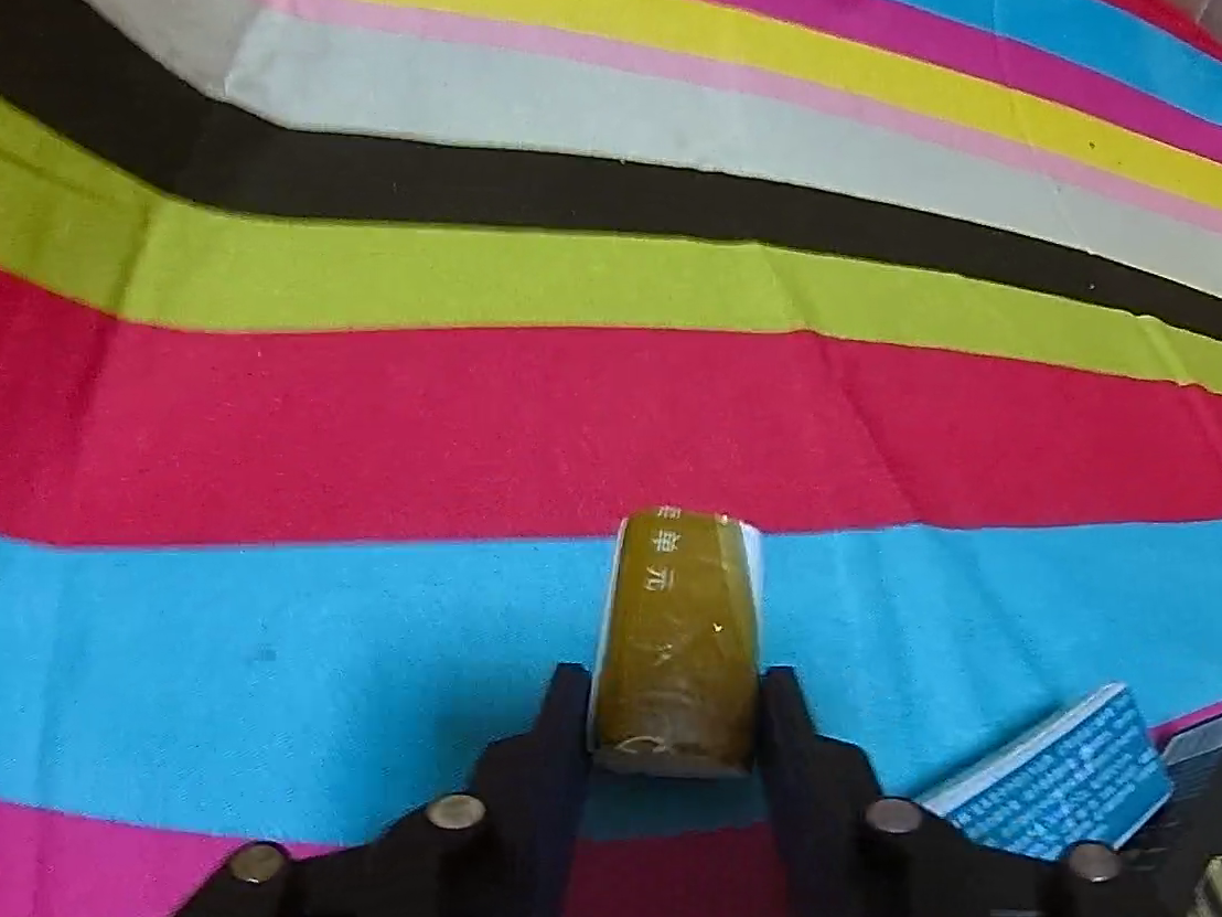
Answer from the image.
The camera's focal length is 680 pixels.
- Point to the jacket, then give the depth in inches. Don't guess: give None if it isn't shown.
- None
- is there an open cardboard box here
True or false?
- False
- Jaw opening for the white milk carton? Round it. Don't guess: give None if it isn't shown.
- None
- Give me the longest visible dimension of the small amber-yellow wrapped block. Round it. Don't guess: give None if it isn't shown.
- About 2 inches
